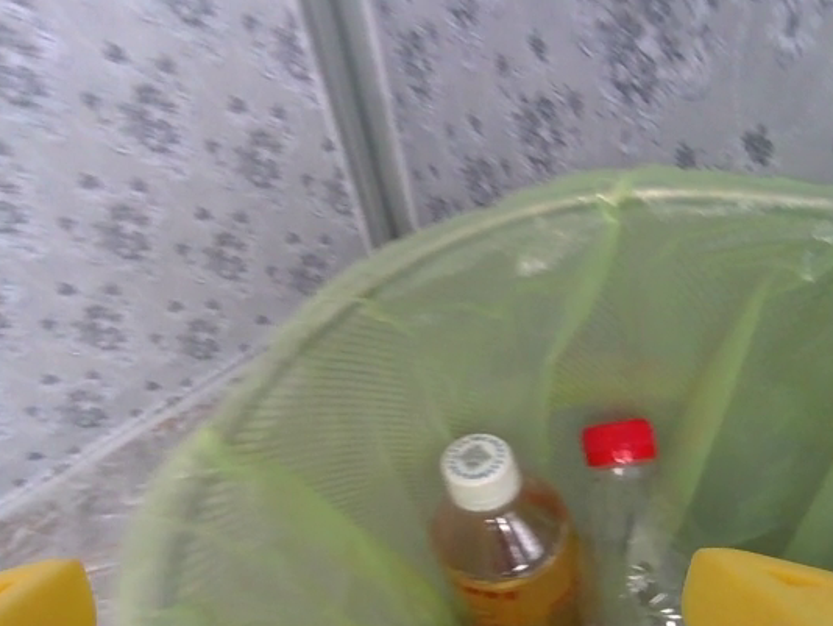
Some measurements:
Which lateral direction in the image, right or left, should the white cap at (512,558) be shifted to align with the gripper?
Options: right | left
left
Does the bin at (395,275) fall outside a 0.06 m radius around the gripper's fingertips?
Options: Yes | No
Yes
